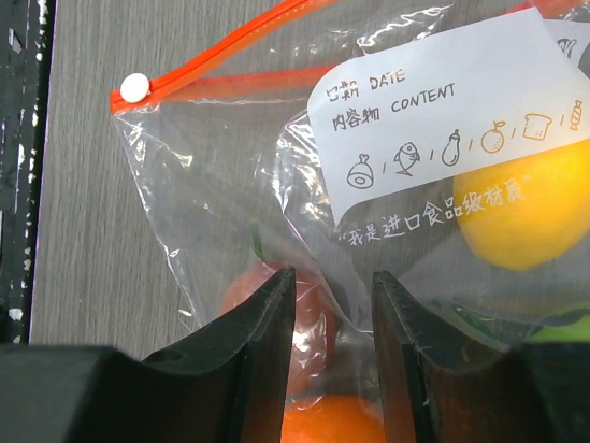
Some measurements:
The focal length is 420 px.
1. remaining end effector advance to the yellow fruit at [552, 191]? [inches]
1.5 in
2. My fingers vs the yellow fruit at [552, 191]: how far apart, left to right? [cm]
right: 8.9 cm
